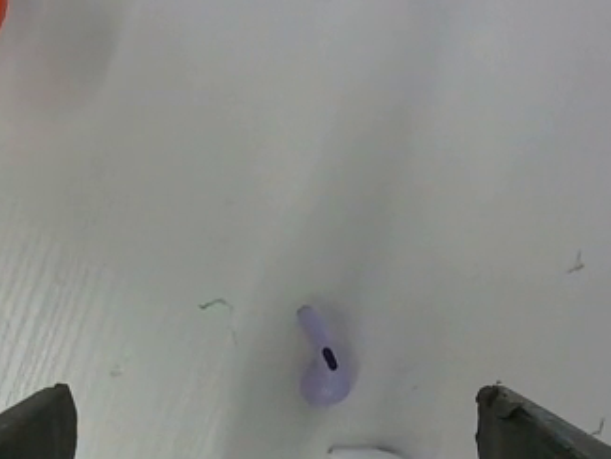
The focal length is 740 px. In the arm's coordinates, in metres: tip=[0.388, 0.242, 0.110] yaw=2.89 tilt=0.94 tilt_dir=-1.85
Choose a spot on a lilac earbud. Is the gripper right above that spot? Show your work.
Lilac earbud: at (328, 377)
Going straight down, the gripper lands at: (262, 383)
Gap right in the image ≈ 0.020 m
Gap up in the image ≈ 0.002 m
Image right, in the arm's axes = (cos(yaw), sin(yaw)) = (cos(2.89), sin(2.89)) = (-0.969, 0.249)
Image up, in the arm's axes = (-sin(yaw), cos(yaw)) = (-0.249, -0.969)
Move = gap right × image right + gap up × image up = 0.020 × (-0.969, 0.249) + 0.002 × (-0.249, -0.969) = (-0.020, 0.003) m
Target = tip + move = (0.388, 0.242) + (-0.020, 0.003) = (0.368, 0.245) m
Distance to move = √((-0.020)² + 0.003²) = 0.02022 m
Lined up (within 0.02 m)? 0.02022 ≥ 0.02, so no
